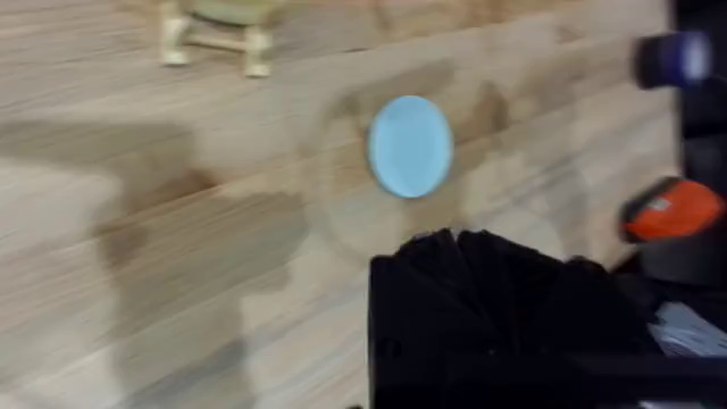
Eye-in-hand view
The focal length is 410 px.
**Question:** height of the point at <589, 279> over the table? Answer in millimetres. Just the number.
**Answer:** 309

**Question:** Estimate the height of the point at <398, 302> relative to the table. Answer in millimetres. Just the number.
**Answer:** 286

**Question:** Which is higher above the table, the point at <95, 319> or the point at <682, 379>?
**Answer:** point at <682, 379>

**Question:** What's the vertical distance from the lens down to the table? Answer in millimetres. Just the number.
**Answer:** 376

